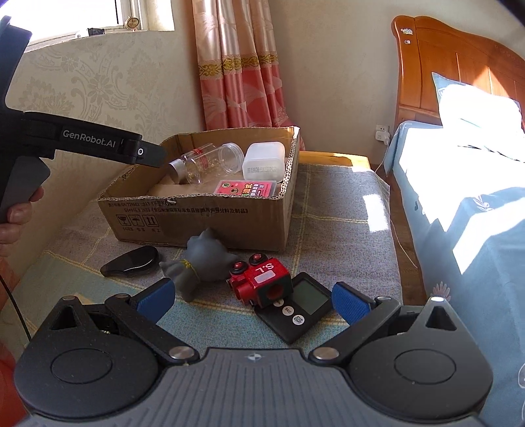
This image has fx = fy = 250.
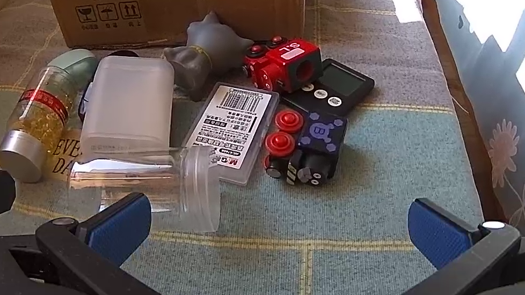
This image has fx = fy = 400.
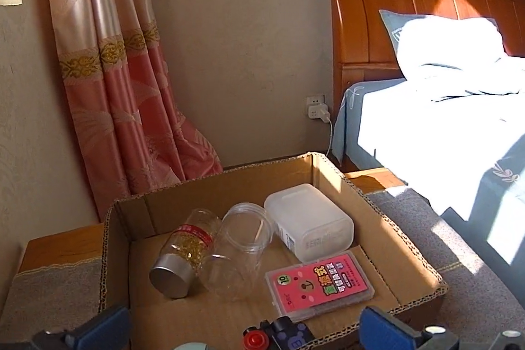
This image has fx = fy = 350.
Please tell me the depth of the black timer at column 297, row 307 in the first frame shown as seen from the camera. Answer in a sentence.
The range from the camera to the black timer at column 297, row 307 in the first frame shown is 22.0 cm.

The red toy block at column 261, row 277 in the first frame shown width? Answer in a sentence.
For the red toy block at column 261, row 277 in the first frame shown, the width is 5.3 cm.

